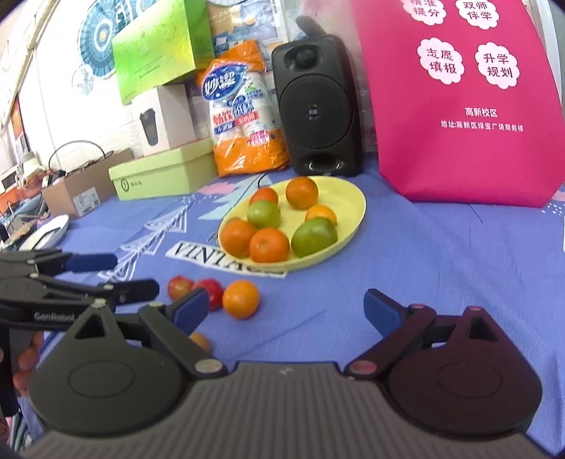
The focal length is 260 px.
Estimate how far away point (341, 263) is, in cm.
24.9
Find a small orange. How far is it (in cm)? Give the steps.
Location: (240, 300)
Edge pixels: (223, 294), (258, 304)
Size in the image = √((258 − 223)² + (304 − 294)²) = 36 px
Actual size ≈ 3.1 cm
Distance from the camera = focal length × actual size ÷ size in the image = 260 × 3.1 ÷ 36 = 22.4 cm
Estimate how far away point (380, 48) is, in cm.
26.4
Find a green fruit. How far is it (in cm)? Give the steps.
Location: (316, 233)
Edge pixels: (291, 246), (333, 226)
Size in the image = √((333 − 291)² + (246 − 226)²) = 47 px
Actual size ≈ 4.6 cm
Distance from the camera = focal length × actual size ÷ size in the image = 260 × 4.6 ÷ 47 = 25.4 cm
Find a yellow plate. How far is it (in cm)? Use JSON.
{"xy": [340, 195], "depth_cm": 34.9}
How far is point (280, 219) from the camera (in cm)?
33.9
